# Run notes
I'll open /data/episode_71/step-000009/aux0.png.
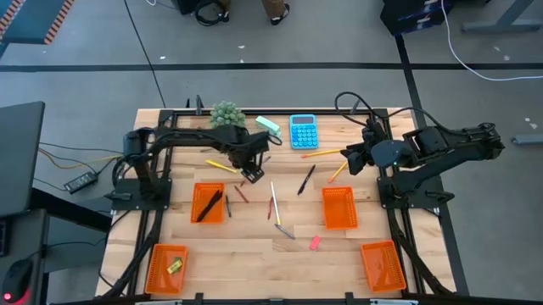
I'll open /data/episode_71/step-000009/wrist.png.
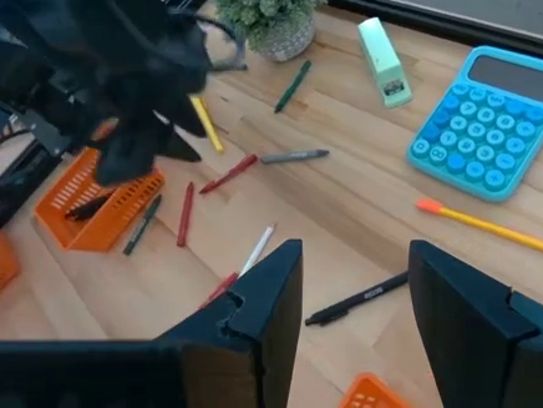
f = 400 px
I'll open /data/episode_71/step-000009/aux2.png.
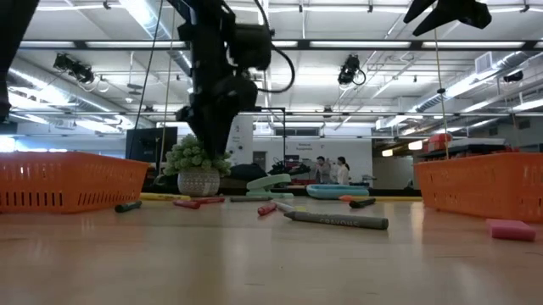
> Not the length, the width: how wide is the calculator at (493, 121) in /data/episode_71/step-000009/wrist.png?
11.2 cm
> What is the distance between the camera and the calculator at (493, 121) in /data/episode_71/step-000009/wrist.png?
39.8 cm
